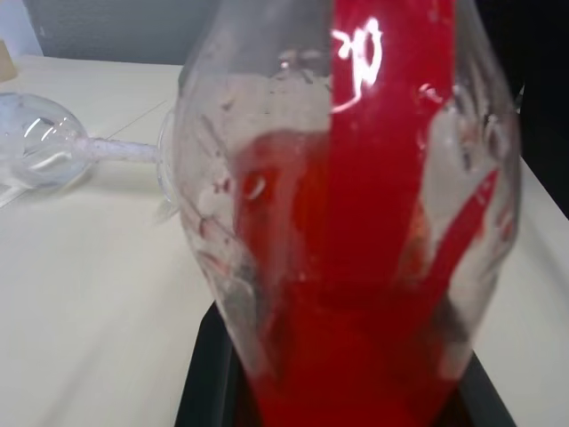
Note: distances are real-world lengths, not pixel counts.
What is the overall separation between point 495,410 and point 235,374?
0.146 feet

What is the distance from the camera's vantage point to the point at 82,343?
17.6 centimetres

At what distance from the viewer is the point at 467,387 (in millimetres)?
62

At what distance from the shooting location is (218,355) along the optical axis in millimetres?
61

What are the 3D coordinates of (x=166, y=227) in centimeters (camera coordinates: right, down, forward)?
(-8.5, 0.9, 25.2)

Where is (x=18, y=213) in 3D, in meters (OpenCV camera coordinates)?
(-0.206, -0.002, 0.266)

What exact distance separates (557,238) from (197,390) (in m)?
0.27

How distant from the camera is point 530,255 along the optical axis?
0.755 ft

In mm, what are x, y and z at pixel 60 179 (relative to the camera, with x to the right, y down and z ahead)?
(-170, -27, 261)

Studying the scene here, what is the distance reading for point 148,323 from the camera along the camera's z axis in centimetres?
18.6

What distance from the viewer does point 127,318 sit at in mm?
189

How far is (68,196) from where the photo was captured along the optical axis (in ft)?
0.93

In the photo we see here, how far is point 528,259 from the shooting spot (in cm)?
22.8

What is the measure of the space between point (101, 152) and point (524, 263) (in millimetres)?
301

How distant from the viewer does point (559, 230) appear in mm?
240
